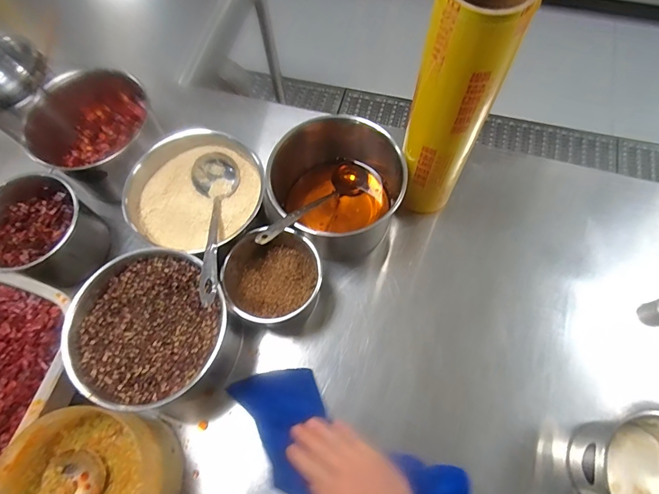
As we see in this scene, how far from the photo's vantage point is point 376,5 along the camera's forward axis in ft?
6.596

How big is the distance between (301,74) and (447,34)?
6.653 feet

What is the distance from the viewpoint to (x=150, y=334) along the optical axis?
0.528 metres

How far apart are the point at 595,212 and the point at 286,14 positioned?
1891 millimetres

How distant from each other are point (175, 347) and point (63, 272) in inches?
13.47

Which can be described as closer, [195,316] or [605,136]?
[195,316]

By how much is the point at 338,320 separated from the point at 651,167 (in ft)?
5.447

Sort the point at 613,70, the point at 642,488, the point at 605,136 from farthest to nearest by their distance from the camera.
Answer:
the point at 613,70 → the point at 605,136 → the point at 642,488

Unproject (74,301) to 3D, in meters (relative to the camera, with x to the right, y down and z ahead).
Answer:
(-0.324, 0.069, 0.510)

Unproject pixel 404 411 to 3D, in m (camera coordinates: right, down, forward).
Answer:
(0.104, 0.229, 0.556)

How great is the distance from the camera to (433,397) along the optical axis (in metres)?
0.565

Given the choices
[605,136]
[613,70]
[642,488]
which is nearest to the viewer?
[642,488]

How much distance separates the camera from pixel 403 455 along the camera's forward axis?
1.744ft

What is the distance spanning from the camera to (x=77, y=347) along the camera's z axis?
0.505 metres

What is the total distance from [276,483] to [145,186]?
18.10 inches

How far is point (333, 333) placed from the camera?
60.3cm

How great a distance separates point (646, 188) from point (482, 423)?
520 mm

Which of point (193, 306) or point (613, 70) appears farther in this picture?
point (613, 70)

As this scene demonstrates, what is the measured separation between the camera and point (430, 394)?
566 mm

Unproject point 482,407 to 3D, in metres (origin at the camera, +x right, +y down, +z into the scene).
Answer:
(0.212, 0.223, 0.555)

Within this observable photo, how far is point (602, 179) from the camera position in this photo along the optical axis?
736mm

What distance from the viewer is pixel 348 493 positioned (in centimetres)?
49.2

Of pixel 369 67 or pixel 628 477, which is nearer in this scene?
pixel 628 477
